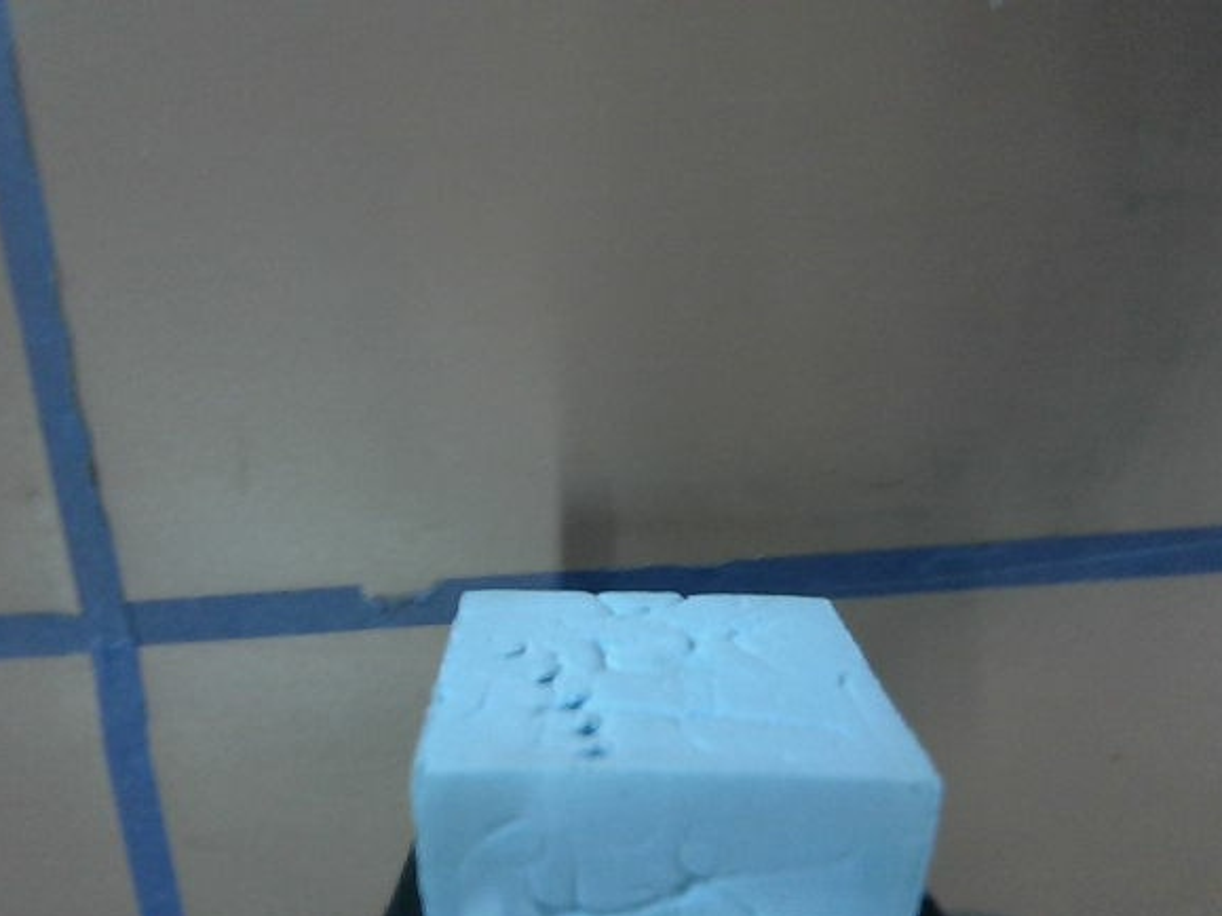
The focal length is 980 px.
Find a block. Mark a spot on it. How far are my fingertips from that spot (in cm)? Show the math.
Where the fingertips would meet: at (642, 860), depth ~ 16.0 cm
Block: at (676, 796), depth ~ 10.8 cm
Ahead = object depth - fingertip depth = 10.8 - 16.0 = -5.2 cm
Right of the fingertips ~ 0.0 cm
Down from the fingertips ~ -2.6 cm
Total distance = sqrt(ahead**2 + right**2 + down**2) = sqrt((-5.2)**2 + 0.0**2 + (-2.6)**2) = 5.8 cm
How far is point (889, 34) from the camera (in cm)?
17.5
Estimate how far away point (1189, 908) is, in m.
0.215
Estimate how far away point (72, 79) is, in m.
0.181
